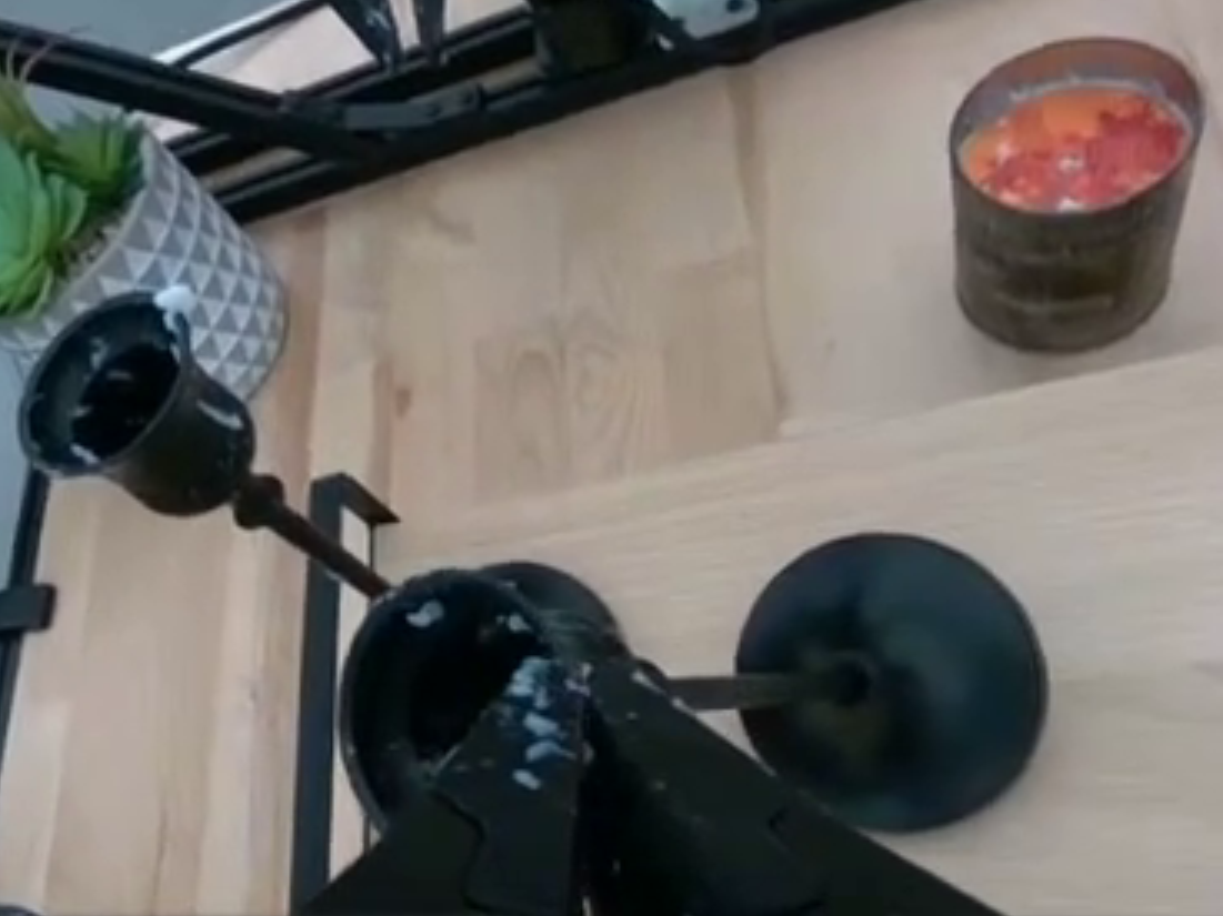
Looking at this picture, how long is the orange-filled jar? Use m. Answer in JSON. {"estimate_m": 0.109}
